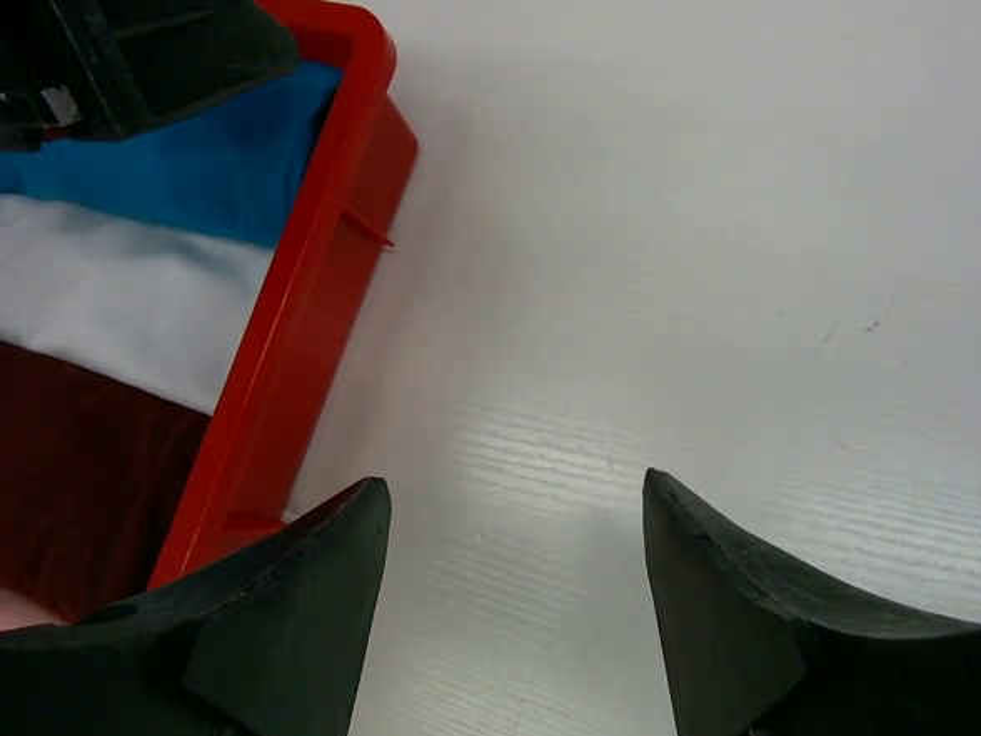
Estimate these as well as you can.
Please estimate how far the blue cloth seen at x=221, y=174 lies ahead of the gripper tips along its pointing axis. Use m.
Around 0.182 m to go.

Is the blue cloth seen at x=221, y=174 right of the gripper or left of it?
I'd say left.

